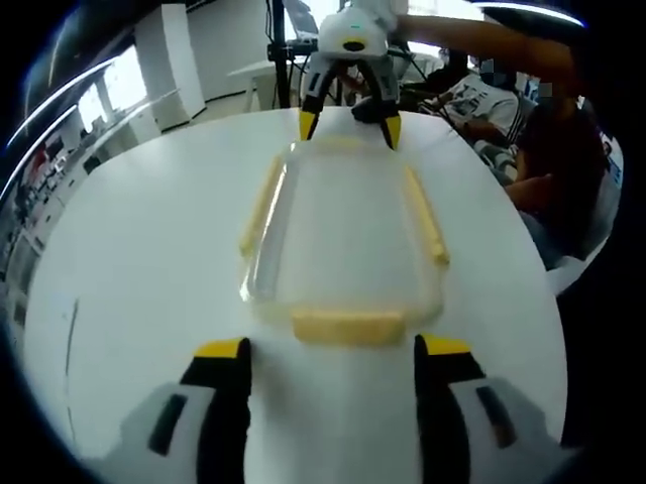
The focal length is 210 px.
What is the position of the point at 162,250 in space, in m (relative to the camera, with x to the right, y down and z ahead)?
(-0.166, 0.009, 0.166)

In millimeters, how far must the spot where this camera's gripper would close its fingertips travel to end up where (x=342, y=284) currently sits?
32

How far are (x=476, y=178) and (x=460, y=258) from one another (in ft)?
0.481

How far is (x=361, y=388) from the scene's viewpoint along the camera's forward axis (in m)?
0.103

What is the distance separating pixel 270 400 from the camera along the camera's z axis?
9.8cm

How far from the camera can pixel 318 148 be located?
0.257m

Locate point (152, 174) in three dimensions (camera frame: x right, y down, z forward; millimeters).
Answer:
(-302, -114, 262)

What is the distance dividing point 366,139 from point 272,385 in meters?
0.299

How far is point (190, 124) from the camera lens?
257.9 centimetres

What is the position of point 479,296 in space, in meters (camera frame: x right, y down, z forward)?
(0.120, 0.044, 0.132)

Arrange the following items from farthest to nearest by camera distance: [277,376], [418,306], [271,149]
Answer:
[271,149] → [418,306] → [277,376]

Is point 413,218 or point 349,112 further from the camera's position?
point 349,112

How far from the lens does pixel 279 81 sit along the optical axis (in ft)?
1.649

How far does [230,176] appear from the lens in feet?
0.751

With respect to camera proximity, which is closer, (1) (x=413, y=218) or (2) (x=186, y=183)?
(1) (x=413, y=218)

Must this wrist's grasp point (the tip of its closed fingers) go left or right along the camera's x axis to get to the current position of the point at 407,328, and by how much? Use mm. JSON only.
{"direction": "right", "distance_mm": 54}

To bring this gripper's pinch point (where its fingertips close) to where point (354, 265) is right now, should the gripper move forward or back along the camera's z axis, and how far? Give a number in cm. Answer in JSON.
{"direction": "forward", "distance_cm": 3.0}

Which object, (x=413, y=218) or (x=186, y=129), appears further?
(x=186, y=129)

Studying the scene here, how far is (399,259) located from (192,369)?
0.493 feet

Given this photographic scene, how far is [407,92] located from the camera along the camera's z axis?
44.90 inches

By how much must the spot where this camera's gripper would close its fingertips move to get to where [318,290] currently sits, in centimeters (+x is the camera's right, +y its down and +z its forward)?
(-0.4, -1.7, 1.9)

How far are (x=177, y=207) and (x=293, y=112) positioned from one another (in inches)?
11.01

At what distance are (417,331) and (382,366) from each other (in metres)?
0.033

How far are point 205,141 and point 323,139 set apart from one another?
0.221 m

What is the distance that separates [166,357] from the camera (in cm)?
10.7

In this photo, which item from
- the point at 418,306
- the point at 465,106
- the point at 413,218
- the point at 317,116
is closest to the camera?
the point at 418,306

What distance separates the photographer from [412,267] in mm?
152
